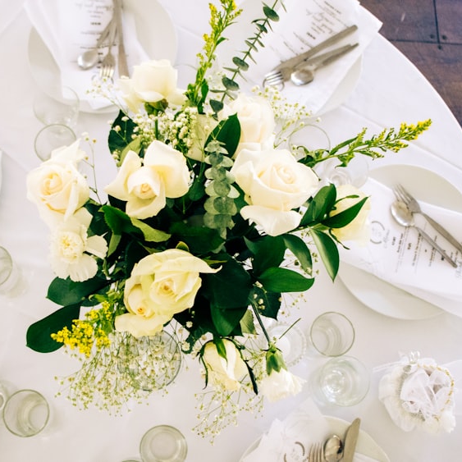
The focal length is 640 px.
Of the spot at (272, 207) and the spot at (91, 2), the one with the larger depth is the spot at (91, 2).
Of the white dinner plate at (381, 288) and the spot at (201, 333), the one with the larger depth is the white dinner plate at (381, 288).
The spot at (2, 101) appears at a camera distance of 1.30 meters.
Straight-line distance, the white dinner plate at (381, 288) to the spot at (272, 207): 0.56 meters.
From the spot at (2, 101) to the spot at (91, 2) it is 0.27 meters.
